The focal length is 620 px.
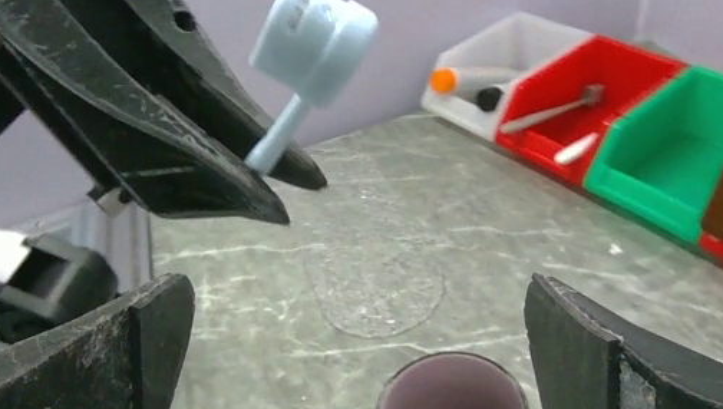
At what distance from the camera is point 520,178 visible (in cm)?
67.5

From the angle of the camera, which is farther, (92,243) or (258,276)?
(92,243)

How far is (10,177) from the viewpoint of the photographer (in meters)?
0.738

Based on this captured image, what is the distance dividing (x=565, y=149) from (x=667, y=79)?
0.138 meters

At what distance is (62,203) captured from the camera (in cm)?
77.8

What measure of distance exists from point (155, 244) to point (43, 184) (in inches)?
6.82

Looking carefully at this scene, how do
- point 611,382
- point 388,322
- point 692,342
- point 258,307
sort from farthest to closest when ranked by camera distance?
1. point 258,307
2. point 388,322
3. point 692,342
4. point 611,382

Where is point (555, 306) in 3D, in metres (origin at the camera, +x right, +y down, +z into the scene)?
(0.038, 0.020, 0.120)

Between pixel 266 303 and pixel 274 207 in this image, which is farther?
pixel 266 303

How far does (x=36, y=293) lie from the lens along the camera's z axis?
17.96 inches

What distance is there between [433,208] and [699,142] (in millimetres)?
296

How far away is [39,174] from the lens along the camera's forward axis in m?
0.747

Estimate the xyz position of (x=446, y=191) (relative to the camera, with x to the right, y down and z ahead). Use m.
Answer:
(0.094, -0.014, 0.680)

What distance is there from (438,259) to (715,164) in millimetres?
309

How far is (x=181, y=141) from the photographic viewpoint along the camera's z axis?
0.713 ft

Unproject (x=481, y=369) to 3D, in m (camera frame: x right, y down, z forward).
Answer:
(0.075, 0.103, 0.383)

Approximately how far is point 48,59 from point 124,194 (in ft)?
0.216

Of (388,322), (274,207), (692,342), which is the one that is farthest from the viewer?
(388,322)

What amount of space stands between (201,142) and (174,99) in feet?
0.126

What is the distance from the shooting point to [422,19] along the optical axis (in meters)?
0.769

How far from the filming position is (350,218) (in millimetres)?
674

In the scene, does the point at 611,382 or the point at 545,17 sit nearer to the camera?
the point at 611,382

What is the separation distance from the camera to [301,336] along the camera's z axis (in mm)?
566
